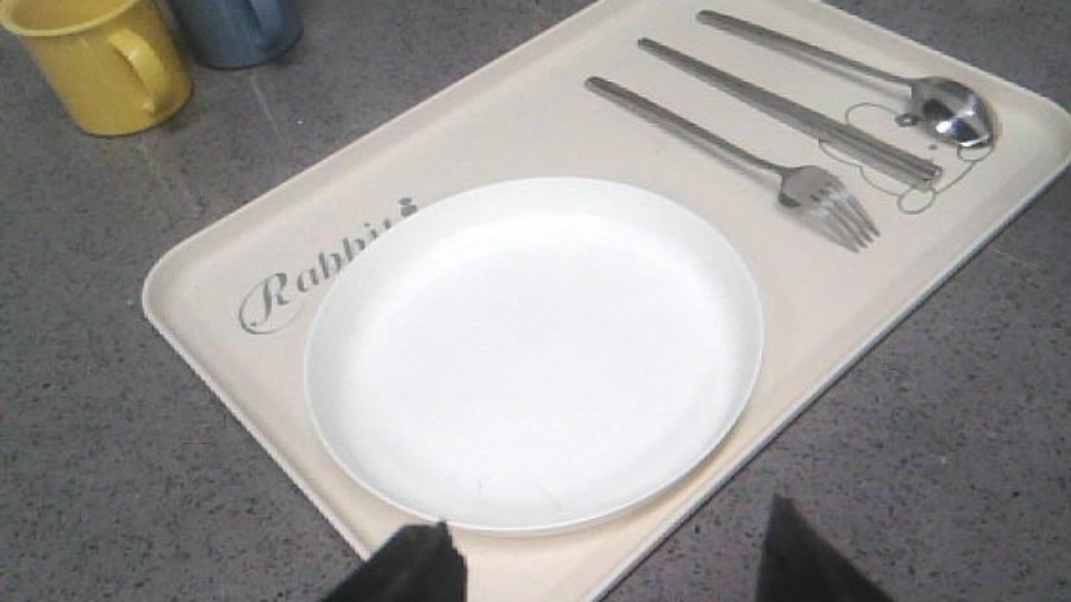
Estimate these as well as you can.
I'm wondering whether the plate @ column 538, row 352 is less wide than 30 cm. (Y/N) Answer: Y
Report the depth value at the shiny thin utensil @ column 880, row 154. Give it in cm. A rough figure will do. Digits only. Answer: 45
